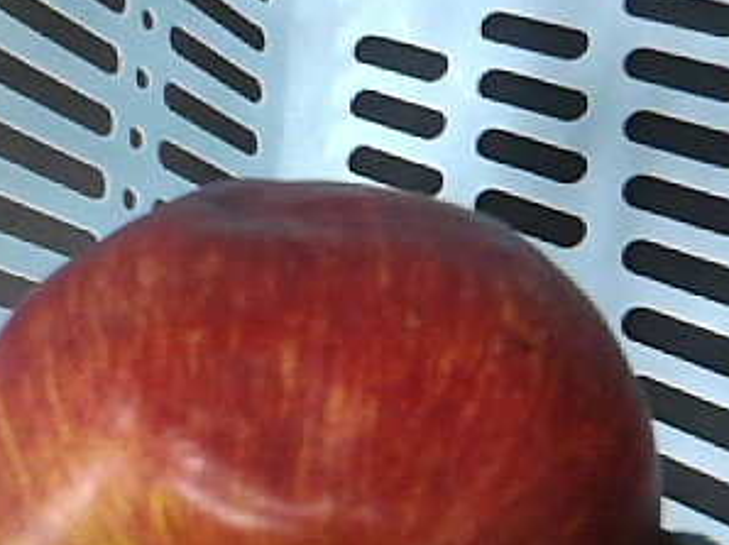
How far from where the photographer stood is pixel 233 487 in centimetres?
9.1

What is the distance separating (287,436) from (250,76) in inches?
10.14

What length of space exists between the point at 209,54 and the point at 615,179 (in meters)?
0.112

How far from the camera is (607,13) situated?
0.336m

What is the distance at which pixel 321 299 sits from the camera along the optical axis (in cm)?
10.1

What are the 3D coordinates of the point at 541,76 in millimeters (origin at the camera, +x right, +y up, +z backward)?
(48, 53, -338)

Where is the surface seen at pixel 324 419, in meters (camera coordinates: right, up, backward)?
(-0.003, -0.011, -0.094)

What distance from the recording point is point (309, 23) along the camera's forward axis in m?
0.356

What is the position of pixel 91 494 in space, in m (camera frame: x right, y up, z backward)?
(-0.021, -0.017, -0.093)

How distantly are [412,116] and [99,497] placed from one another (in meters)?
0.268

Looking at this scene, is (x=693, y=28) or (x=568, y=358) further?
(x=693, y=28)

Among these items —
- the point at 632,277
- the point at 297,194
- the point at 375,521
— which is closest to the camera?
the point at 375,521

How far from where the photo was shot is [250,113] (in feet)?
1.102

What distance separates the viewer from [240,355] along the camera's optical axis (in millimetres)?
97

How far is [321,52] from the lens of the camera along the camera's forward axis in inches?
14.11

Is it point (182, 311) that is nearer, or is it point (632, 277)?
point (182, 311)

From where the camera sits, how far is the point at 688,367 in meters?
0.306

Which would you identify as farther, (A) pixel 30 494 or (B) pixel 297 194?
(B) pixel 297 194

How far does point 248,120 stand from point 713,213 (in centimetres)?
12.4

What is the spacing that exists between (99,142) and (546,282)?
0.189m

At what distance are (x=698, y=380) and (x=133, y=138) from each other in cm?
15.0

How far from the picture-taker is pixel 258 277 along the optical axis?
4.04 inches

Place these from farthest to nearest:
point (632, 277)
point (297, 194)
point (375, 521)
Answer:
1. point (632, 277)
2. point (297, 194)
3. point (375, 521)
